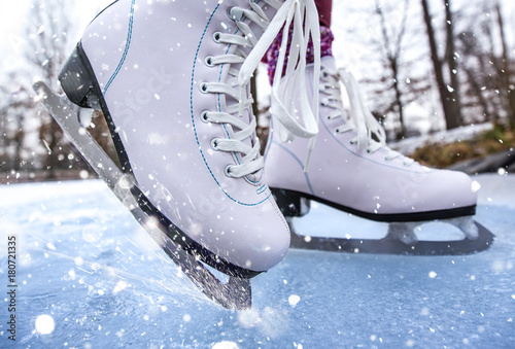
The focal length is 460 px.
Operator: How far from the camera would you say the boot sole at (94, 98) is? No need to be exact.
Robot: 409 mm
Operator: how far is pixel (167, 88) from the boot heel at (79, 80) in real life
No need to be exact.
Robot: 84 mm
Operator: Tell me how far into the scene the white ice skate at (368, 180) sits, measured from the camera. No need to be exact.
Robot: 517 mm
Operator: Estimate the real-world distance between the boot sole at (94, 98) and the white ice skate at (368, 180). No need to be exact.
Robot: 299 mm
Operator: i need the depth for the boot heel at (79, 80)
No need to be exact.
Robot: 405 mm
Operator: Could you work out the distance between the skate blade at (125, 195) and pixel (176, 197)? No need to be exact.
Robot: 50 mm
